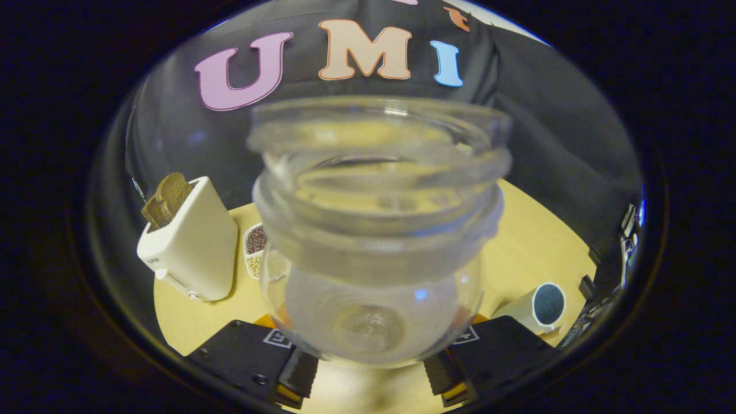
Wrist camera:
small white dish position in the image ... (255, 249)
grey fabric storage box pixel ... No grey fabric storage box visible.
